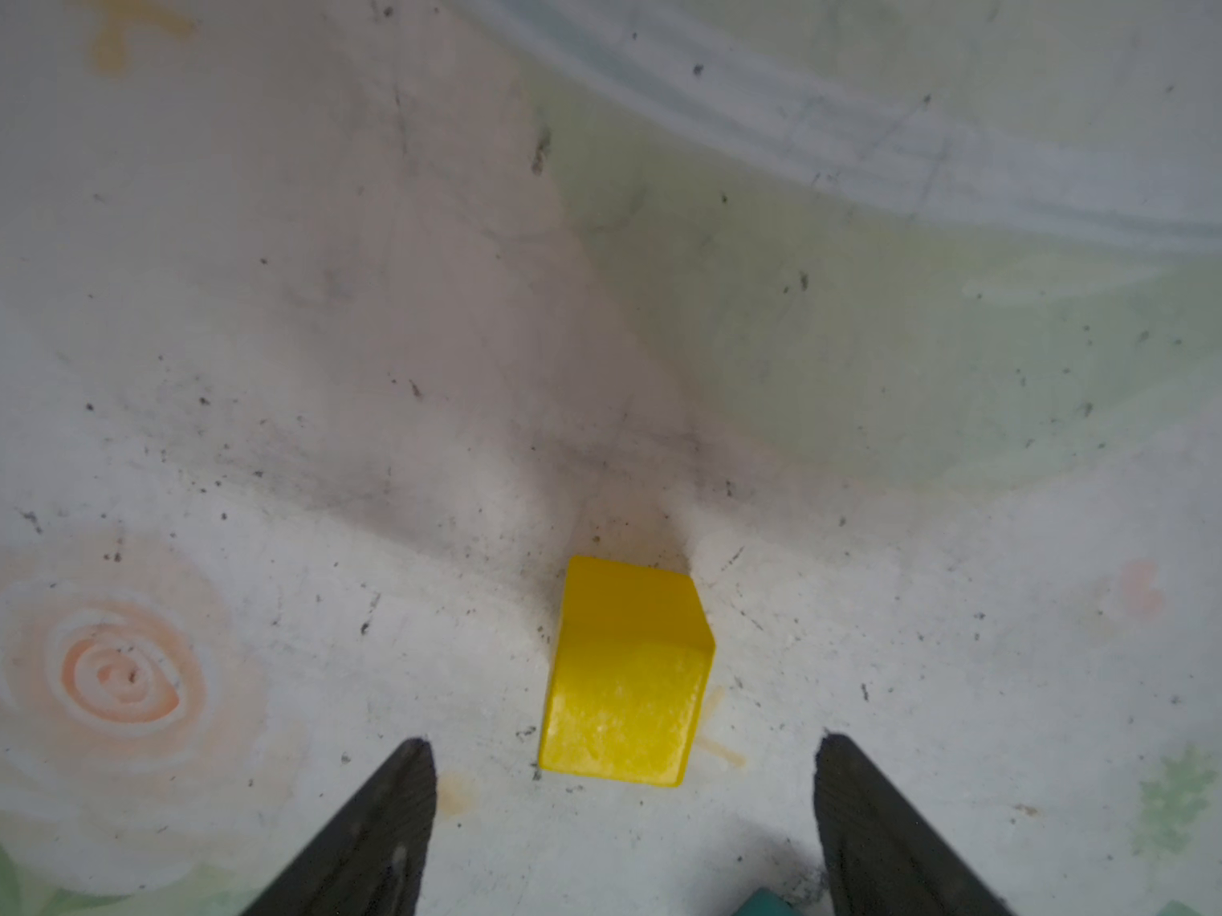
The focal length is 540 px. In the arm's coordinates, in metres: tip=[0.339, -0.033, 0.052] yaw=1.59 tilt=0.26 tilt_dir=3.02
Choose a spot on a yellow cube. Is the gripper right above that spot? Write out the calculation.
Yellow cube: pixel (634, 640)
Going straight down, the gripper lands at: (622, 734)
Error right in the image ≈ 0.002 m
Error up in the image ≈ 0.018 m
Image right, in the arm's axes = (cos(yaw), sin(yaw)) = (cos(1.59), sin(1.59)) = (-0.019, 1.000)
Image up, in the arm's axes = (-sin(yaw), cos(yaw)) = (-1.000, -0.019)
Move = error right * image right + error up * image up = 0.002 * (-0.019, 1.000) + 0.018 * (-1.000, -0.019) = (-0.018, 0.002) m
Goal = tip + move = (0.339, -0.033) + (-0.018, 0.002) = (0.321, -0.031) m
Distance to move = sqrt((-0.018)^2 + 0.002^2) = 0.018 m
Lined up (within 0.02 m)? 0.018 < 0.02, so yes
